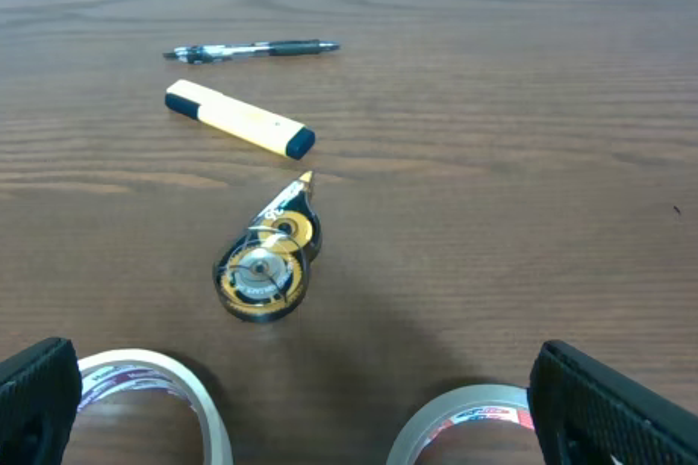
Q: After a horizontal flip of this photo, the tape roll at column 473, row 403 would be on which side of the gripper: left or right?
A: Left
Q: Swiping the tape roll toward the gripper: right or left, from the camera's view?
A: Left
